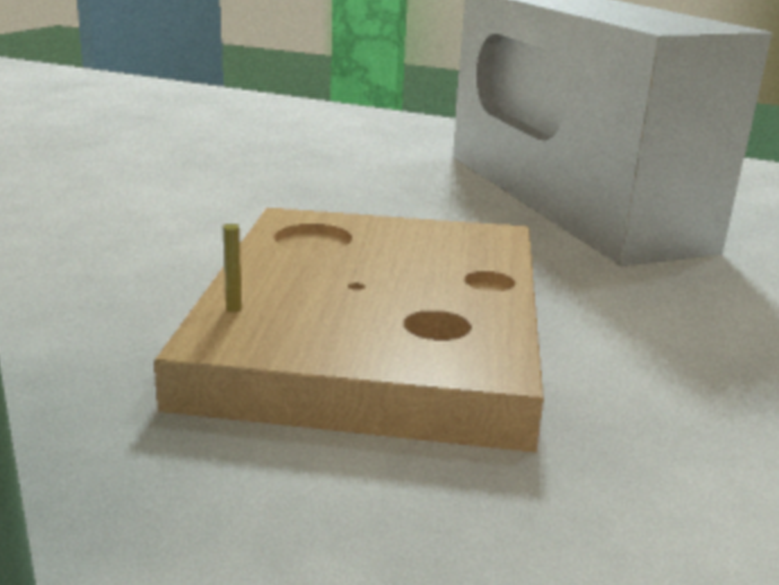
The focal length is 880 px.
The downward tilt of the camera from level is 24 deg.
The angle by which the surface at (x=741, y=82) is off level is 90 deg.
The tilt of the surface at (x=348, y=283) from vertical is 88 deg.
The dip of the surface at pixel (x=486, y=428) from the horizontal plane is 90 deg.
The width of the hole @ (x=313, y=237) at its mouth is 1 in.
